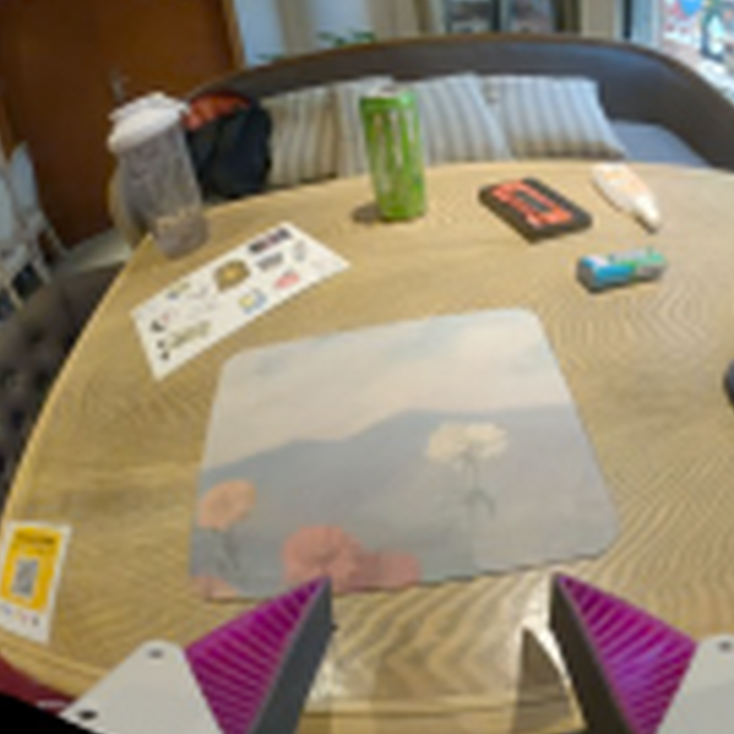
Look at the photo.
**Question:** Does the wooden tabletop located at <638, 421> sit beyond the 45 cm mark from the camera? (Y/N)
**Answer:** N

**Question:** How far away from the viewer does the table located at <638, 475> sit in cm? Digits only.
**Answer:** 24.9

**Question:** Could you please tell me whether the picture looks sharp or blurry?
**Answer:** Rather blurry

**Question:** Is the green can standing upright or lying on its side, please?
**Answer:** Standing upright

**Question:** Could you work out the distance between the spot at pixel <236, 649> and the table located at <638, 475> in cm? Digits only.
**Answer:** 24.7

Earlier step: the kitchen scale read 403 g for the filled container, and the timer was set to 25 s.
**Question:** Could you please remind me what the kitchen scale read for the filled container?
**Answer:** 403 g

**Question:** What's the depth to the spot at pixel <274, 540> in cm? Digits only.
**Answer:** 27.0

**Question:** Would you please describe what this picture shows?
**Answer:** A gripper with purple ribbed fingers reaches over a wooden table holding a flower-patterned mat, a green can, a clear bottle with a white lid, a sheet of stickers and a few other small items, with a cushioned bench behind.

